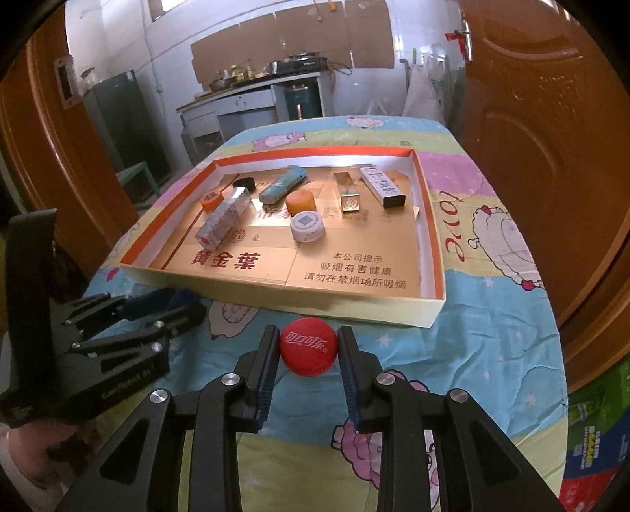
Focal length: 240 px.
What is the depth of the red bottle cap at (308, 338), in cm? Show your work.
Real span ~ 3.1 cm
Edges: (308, 317), (308, 377)
Span in pixels = 377 - 317 = 60 px
Distance = focal length * real span / span in pixels = 240 * 3.1 / 60 = 12.4 cm
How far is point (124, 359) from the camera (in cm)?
9.5
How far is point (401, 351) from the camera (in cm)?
13.8
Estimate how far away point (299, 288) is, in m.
0.14
